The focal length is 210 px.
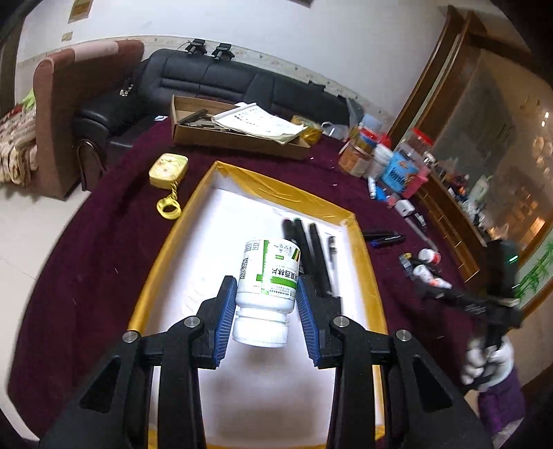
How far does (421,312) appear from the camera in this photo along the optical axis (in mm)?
284

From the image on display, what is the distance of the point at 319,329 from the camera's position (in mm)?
73

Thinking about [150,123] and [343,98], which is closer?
[150,123]

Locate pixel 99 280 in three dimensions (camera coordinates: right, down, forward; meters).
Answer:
(-0.154, 0.050, 0.148)

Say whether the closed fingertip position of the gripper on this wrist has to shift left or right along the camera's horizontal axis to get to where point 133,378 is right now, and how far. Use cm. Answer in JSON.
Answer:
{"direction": "left", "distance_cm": 4.2}

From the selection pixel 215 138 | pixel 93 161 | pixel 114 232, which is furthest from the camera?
pixel 93 161

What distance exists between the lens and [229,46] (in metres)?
1.106

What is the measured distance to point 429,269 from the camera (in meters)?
0.363

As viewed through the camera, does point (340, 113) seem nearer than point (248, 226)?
No

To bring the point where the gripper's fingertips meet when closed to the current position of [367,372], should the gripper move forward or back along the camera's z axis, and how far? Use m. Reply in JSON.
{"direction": "back", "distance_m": 0.082}

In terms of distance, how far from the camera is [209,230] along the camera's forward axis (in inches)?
9.51

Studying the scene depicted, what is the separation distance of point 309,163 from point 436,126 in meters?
1.555

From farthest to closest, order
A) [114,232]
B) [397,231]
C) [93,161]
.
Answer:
[93,161], [397,231], [114,232]

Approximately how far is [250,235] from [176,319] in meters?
0.135

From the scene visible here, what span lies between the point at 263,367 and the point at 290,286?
0.105 meters

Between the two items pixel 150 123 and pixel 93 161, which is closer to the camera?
pixel 93 161

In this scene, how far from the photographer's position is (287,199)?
1.003 ft

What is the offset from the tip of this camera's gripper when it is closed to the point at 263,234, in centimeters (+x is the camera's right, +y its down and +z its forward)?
(-0.3, -2.5, 13.8)

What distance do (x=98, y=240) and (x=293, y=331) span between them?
0.725 feet

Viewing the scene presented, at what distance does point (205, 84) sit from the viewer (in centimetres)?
115.8

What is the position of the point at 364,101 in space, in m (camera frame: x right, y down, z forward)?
(0.871, -1.117, 1.504)

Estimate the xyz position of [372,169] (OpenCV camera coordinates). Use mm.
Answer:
(314, -169, 555)

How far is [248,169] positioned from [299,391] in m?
0.343

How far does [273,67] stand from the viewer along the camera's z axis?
1.315 metres

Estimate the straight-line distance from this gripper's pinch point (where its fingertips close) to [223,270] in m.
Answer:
0.094

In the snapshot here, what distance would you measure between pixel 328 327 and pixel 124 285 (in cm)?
17.9

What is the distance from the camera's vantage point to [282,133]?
423 millimetres
